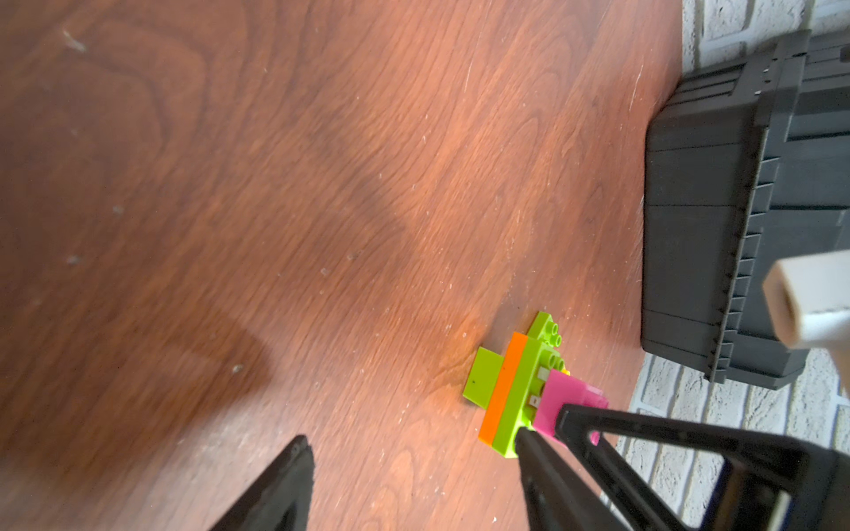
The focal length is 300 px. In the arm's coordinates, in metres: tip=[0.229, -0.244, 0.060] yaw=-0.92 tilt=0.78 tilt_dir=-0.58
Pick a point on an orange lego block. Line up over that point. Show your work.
Orange lego block: at (506, 390)
Spot straight below the gripper: (342, 378)
Gap right in the picture ≈ 0.090 m
Gap up in the picture ≈ -0.032 m
Picture right, in the arm's axes = (cos(yaw), sin(yaw)) = (cos(-0.92), sin(-0.92)) = (0.606, -0.796)
Picture up, in the arm's axes = (-sin(yaw), cos(yaw)) = (0.796, 0.606)
Move = gap right × picture right + gap up × picture up = 0.090 × (0.606, -0.796) + (-0.032) × (0.796, 0.606) = (0.029, -0.091) m
New position = tip + move = (0.229, -0.244) + (0.029, -0.091) = (0.258, -0.335) m
Distance to move = √(0.029² + (-0.091)²) = 0.096 m
Lined up to begin with (within 0.02 m)? 0.096 ≥ 0.02, so no
